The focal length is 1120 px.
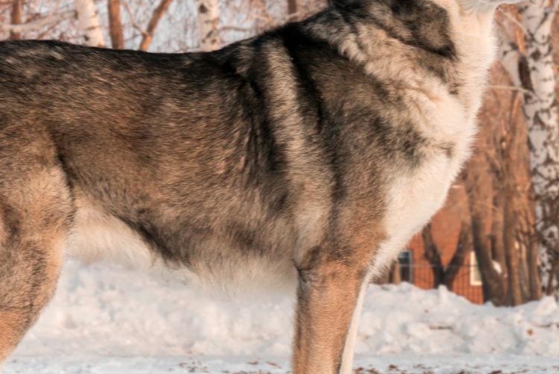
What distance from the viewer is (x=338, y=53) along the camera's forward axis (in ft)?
15.3

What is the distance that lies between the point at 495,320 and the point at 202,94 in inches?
297

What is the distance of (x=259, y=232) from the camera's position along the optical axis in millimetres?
4444

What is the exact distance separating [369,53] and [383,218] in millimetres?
721

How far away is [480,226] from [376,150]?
28.6 metres

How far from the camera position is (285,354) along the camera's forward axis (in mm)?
11220

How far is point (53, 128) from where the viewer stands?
4190 millimetres

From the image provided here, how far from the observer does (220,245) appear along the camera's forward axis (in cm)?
444

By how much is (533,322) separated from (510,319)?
0.24 m

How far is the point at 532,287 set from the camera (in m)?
26.9

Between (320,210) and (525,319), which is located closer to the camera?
(320,210)

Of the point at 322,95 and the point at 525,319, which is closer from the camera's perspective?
the point at 322,95

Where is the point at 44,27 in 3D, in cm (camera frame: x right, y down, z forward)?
(-336, -228, 1590)

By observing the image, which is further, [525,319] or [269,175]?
[525,319]

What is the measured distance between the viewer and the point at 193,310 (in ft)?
39.2

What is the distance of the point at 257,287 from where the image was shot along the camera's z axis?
4.56 meters

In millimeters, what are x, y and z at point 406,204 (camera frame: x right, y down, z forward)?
(503, 68, 4443)

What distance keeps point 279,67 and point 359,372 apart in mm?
5476

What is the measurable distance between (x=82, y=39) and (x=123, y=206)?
926 cm

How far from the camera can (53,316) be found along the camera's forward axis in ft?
39.0

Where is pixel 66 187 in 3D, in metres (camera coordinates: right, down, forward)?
(-0.80, 0.00, 4.18)
